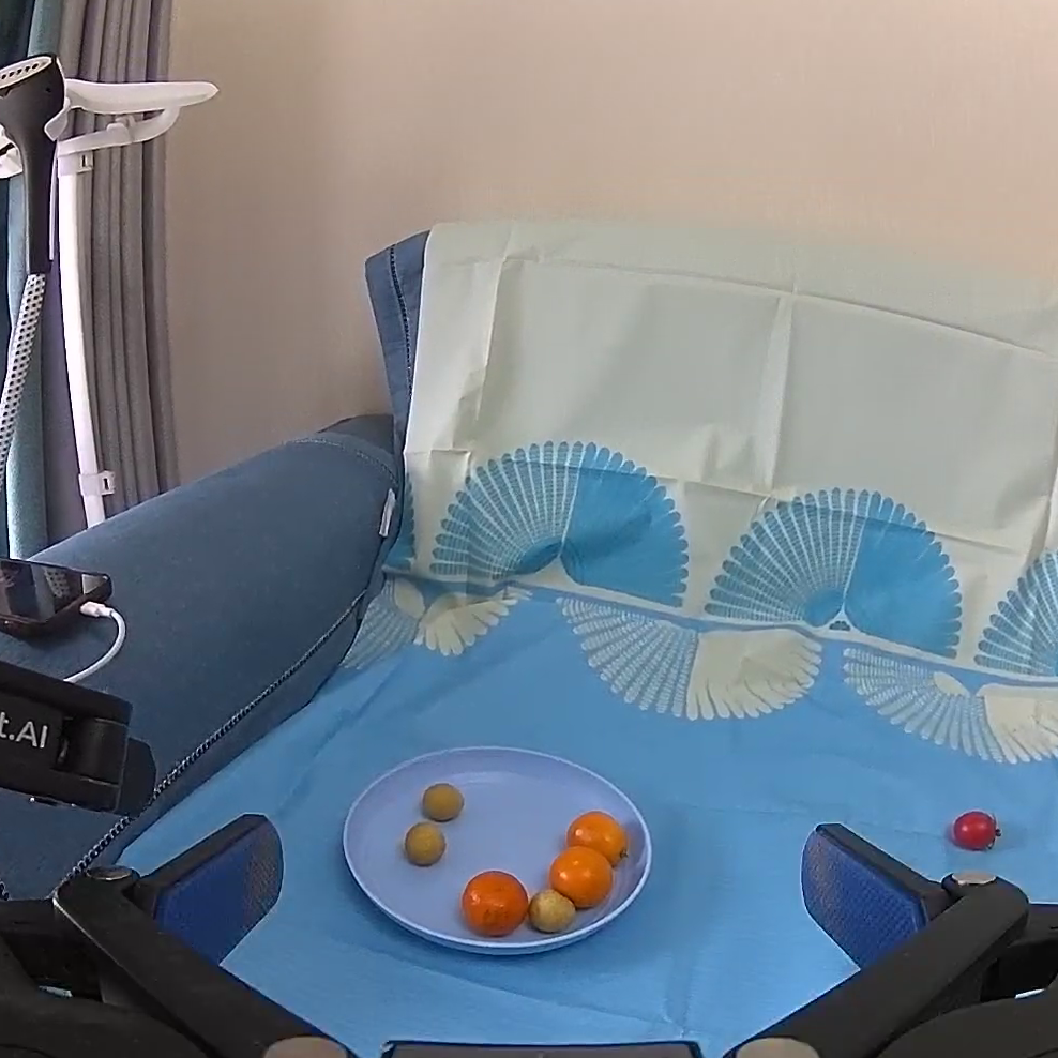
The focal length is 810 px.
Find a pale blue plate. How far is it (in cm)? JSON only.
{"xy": [518, 797], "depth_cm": 54.7}
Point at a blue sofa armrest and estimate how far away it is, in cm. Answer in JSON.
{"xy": [244, 579], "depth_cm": 58.6}
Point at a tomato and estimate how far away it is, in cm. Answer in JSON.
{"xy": [595, 830], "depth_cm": 49.3}
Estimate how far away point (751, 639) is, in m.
0.74
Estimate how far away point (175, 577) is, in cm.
53.0
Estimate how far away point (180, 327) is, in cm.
104.0
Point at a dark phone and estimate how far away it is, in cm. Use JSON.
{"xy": [6, 593], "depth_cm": 42.2}
